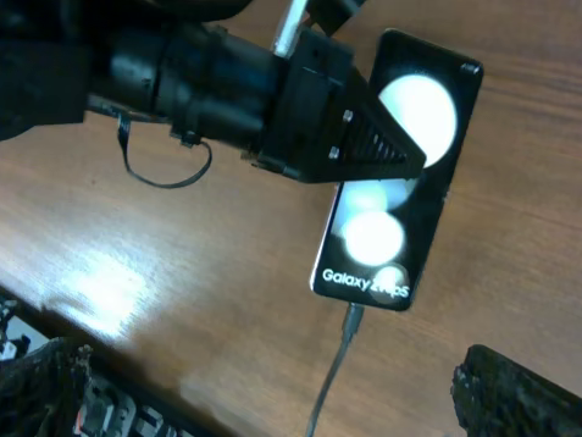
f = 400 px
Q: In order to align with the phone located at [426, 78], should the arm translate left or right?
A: The phone located at [426, 78]? right.
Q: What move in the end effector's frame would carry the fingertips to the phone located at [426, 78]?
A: It's 9.5cm to the right, 4.7cm up and 19.3cm forward.
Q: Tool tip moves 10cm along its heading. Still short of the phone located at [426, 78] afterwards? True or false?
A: True
